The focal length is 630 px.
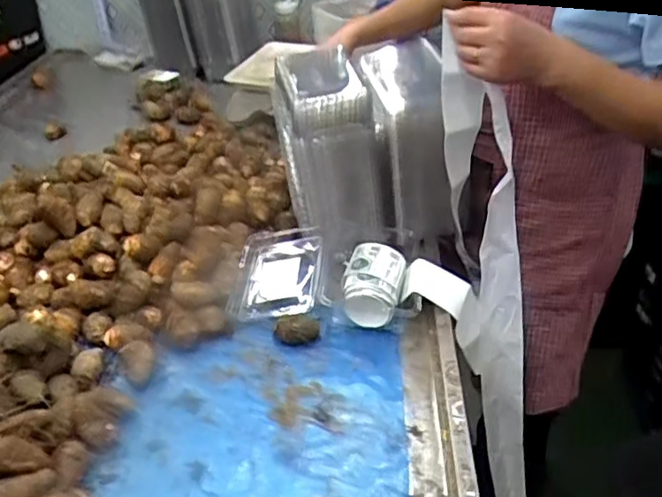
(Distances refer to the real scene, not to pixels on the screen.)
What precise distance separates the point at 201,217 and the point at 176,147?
0.30 metres

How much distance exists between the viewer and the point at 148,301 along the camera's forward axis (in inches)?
33.26

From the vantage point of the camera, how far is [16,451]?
61.0 centimetres

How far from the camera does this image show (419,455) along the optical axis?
672mm

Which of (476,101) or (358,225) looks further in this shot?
(358,225)

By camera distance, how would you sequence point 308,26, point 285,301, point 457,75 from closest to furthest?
point 457,75, point 285,301, point 308,26

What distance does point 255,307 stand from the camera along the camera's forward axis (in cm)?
84.8

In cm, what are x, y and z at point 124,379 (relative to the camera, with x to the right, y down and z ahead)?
(-24.9, 15.8, 75.5)

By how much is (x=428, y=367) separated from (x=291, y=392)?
172 mm

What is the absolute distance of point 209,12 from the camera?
4.983ft

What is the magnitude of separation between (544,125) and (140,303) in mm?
580

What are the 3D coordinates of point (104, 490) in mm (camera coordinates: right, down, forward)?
(-235, 251, 652)

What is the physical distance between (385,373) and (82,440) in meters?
0.35

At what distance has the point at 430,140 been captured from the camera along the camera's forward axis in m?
0.86

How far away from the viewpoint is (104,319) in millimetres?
813

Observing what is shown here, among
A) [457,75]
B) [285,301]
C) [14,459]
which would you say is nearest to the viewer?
[14,459]

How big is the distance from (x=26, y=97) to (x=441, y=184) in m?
1.29

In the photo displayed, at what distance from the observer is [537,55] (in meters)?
0.62

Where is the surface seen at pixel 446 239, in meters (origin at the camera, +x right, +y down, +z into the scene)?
(0.196, -0.016, 1.065)

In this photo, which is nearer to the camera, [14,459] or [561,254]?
[14,459]

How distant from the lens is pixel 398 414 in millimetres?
708

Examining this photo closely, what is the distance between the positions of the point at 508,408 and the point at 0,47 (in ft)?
5.00

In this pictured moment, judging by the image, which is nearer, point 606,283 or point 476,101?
point 476,101
